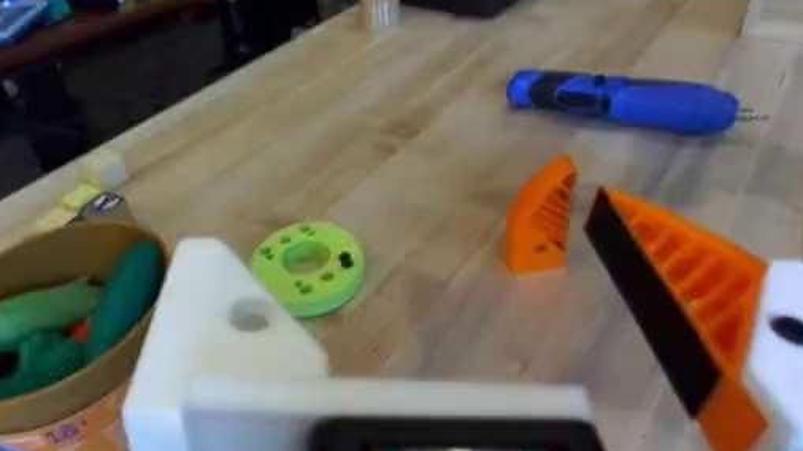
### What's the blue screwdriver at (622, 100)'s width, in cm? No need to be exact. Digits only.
5

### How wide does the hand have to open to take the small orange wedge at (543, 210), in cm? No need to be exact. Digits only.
4

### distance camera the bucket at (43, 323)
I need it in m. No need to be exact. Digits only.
0.36

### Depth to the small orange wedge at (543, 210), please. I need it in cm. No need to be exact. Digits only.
41

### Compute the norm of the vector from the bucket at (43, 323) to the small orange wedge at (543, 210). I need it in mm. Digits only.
343

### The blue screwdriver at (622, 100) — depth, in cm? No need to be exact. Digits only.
56

